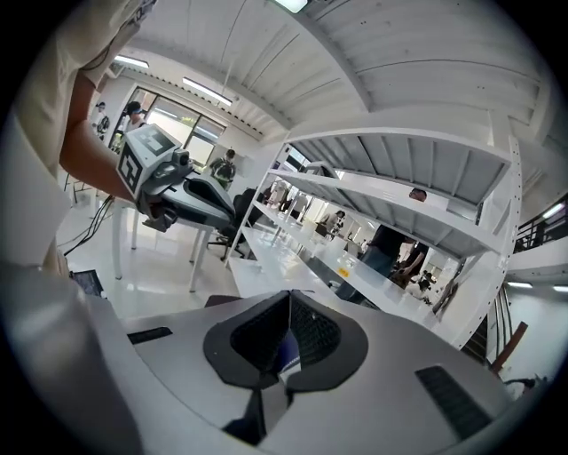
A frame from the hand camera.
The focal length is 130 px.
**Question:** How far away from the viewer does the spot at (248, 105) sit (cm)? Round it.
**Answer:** Looks like 260cm.

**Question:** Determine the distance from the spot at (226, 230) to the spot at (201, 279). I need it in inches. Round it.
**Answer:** It comes to 31in.

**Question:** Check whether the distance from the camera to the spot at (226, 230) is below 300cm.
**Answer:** Yes

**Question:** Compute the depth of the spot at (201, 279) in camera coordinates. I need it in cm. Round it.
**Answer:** The spot at (201, 279) sits about 128cm away.

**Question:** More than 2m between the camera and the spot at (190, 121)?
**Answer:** Yes

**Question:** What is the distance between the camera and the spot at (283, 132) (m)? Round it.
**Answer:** It's roughly 2.96m from the lens.

